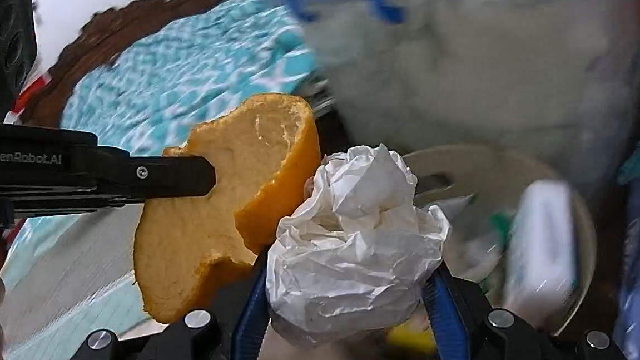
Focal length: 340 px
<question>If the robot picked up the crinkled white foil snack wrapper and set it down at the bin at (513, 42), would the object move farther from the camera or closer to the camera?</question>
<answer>farther</answer>
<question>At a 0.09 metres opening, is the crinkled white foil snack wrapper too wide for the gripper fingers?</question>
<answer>no</answer>
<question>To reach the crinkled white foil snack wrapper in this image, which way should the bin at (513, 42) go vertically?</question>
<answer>down</answer>
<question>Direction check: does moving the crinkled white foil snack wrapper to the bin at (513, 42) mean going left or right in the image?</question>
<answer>right</answer>
